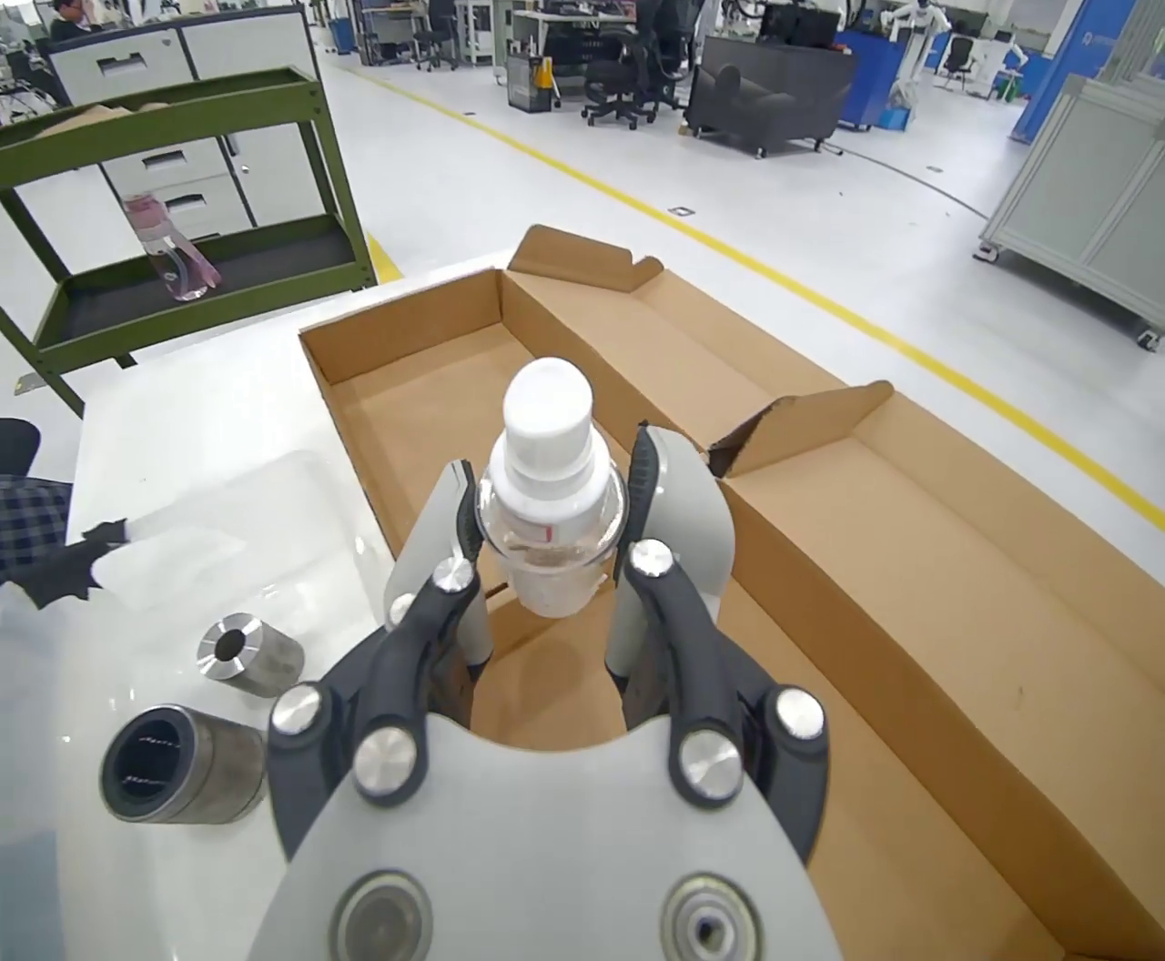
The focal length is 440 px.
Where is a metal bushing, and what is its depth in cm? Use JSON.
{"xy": [246, 652], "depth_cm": 23.4}
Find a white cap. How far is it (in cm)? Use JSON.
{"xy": [549, 410], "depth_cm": 8.0}
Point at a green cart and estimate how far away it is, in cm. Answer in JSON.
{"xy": [207, 118], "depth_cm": 63.4}
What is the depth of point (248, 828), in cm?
22.1
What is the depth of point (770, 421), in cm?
28.3
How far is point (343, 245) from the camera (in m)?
1.019
